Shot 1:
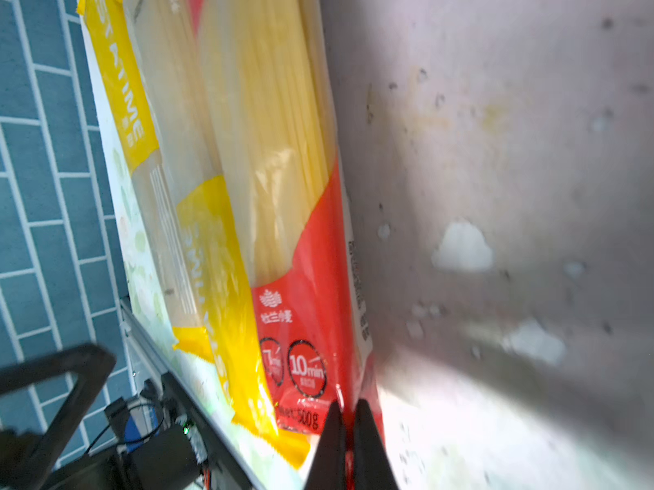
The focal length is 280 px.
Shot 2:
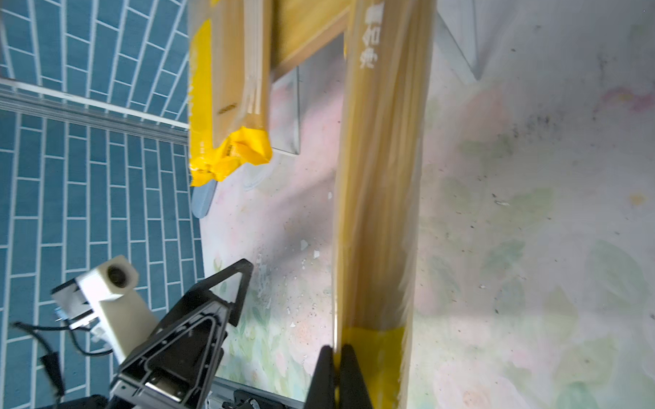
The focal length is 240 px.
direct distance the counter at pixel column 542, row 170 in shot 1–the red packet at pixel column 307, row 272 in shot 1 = 7.5 centimetres
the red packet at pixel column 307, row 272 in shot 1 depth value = 9.2 centimetres
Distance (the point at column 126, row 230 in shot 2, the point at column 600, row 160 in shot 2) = 94.7 centimetres
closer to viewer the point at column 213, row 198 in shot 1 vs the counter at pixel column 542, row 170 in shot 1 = the counter at pixel column 542, row 170 in shot 1
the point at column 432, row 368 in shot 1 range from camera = 10.9 centimetres
